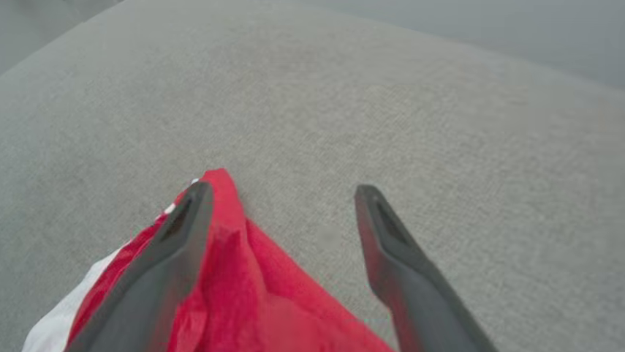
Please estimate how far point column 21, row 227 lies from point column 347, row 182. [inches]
10.5 in
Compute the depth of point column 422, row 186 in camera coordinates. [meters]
0.245 m
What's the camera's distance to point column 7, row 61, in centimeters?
134.9 cm
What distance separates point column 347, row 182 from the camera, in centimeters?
25.2 cm
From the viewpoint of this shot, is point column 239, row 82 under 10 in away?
nope
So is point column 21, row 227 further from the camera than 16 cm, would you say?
yep
